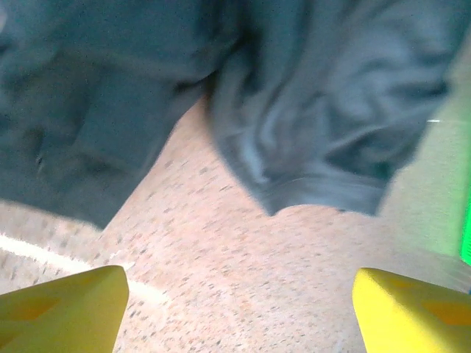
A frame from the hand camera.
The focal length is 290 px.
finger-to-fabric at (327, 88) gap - 20.6 centimetres
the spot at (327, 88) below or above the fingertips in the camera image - above
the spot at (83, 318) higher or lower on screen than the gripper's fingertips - lower
